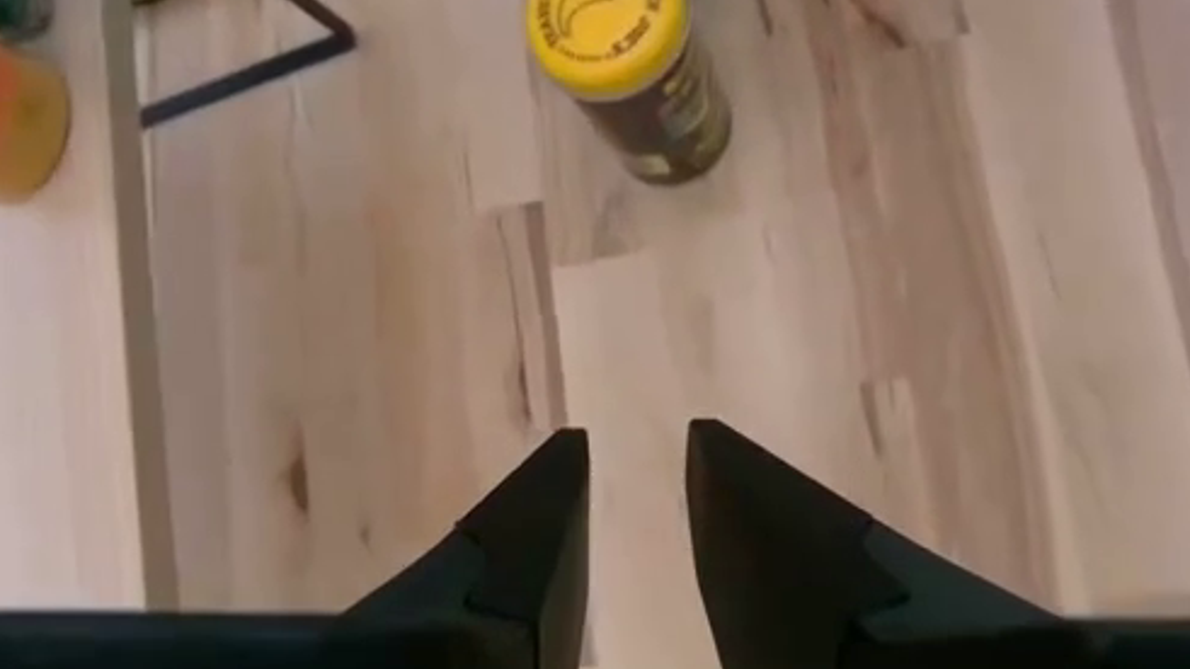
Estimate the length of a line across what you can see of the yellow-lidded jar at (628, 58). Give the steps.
Physical span ≈ 4.1 cm
Opposite edges: (559, 83), (692, 37)
Apparent span = √((692 - 559)² + (83 - 37)²) = 141 px
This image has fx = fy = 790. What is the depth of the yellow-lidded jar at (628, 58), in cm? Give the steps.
Distance from the camera = focal length · physical span / apparent span = 790 · 4.1 / 141 = 23.0 cm
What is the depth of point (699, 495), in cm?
9.5
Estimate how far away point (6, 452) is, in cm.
23.1
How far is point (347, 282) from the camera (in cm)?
37.2
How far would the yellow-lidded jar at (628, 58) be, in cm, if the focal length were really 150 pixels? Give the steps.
Distance from the camera = focal length · physical span / apparent span = 150 · 4.1 / 141 = 4.4 cm
